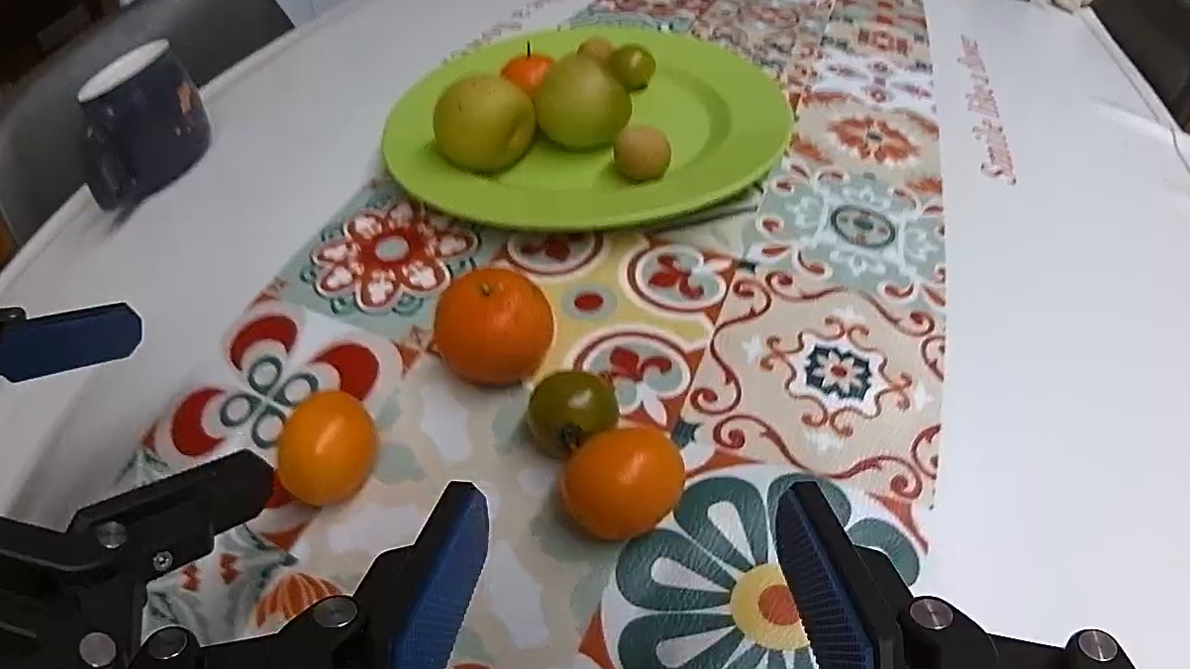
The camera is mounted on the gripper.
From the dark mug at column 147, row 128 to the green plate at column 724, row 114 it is 36.8 cm.
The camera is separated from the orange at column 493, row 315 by 19.6 cm.
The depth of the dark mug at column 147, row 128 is 28.8 cm.
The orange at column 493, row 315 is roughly 4.1 cm across.
